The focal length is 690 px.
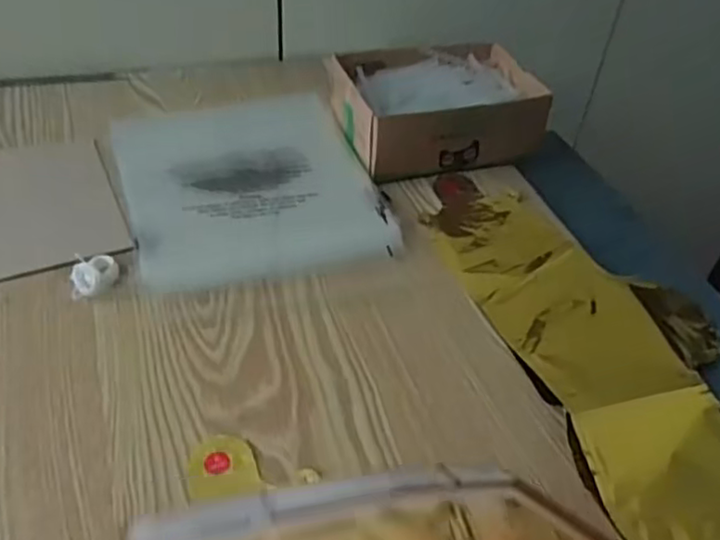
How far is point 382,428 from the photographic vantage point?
0.450 metres

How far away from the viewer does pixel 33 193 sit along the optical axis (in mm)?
608

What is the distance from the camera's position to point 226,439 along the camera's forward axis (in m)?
0.436

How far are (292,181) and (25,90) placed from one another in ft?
1.037

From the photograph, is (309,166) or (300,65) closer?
(309,166)

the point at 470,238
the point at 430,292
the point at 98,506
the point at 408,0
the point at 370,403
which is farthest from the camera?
the point at 408,0

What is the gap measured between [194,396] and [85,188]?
25.9cm

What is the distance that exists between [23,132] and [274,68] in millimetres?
288

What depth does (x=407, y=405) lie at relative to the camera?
1.523ft

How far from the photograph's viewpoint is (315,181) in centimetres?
62.8

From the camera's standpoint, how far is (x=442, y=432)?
1.472 feet

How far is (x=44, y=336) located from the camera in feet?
1.604

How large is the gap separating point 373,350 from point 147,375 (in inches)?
6.13

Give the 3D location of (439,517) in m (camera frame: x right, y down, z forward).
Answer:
(0.034, 0.105, 0.290)

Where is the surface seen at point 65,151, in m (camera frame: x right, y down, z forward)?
(-0.274, -0.110, 0.651)

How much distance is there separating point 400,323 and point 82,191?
0.313 meters

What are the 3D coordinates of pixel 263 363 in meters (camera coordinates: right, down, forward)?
(-0.067, 0.065, 0.482)

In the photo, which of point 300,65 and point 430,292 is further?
point 300,65

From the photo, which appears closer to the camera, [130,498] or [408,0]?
[130,498]

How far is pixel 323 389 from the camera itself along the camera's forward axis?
0.469m

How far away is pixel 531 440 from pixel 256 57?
1.882 ft

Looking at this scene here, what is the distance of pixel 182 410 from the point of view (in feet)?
1.477

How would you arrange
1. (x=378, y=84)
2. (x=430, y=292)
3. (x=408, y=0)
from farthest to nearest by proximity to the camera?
(x=408, y=0)
(x=378, y=84)
(x=430, y=292)
